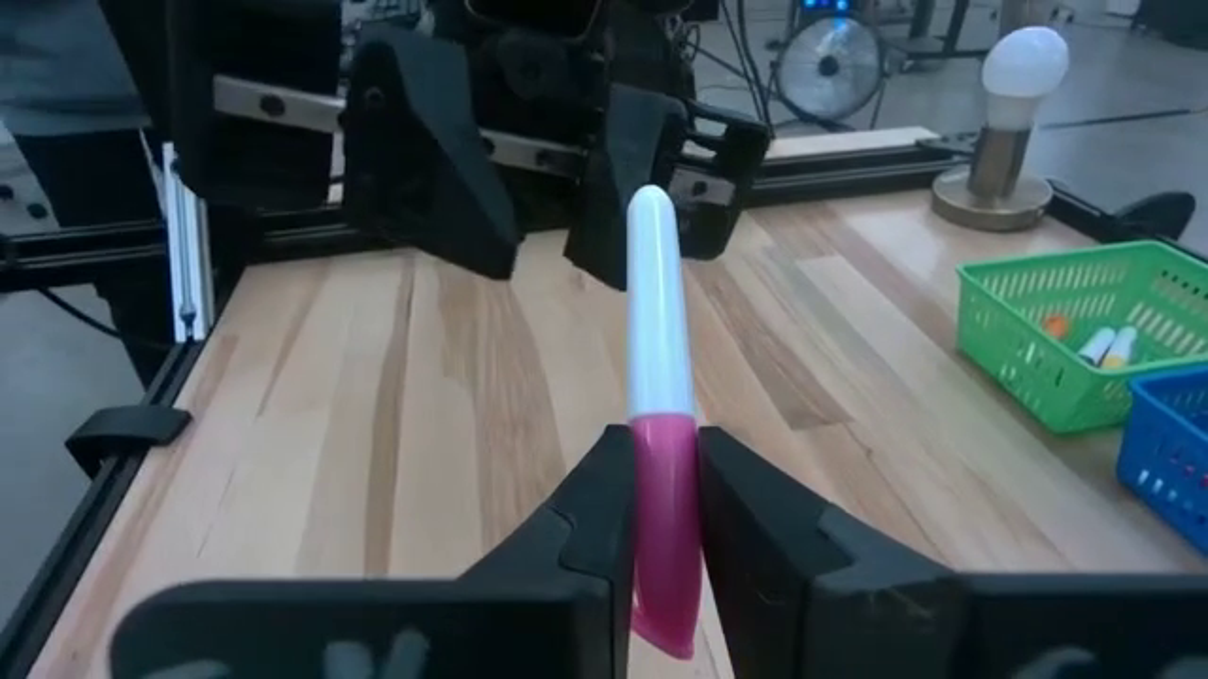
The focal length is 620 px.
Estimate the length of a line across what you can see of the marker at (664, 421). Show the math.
Actual size ≈ 1.1 cm
Edges: (629, 423), (695, 421)
Size in pixels = sqrt((695 - 629)^2 + (423 - 421)^2) = 66 px
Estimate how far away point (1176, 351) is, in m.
0.390
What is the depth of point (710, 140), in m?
0.223
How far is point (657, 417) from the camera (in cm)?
10.6
